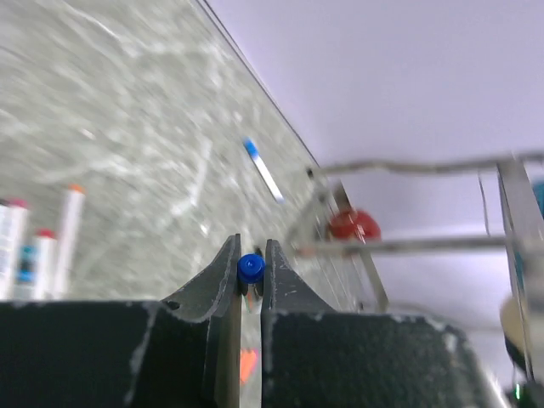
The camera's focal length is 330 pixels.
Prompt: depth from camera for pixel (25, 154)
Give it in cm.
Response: 27.0

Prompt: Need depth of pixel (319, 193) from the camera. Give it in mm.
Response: 748

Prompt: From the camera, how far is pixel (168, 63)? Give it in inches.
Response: 16.4

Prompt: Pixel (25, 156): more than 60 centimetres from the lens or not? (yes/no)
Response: No.

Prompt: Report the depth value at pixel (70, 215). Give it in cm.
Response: 28.6

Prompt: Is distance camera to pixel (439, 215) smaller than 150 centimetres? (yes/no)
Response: Yes.

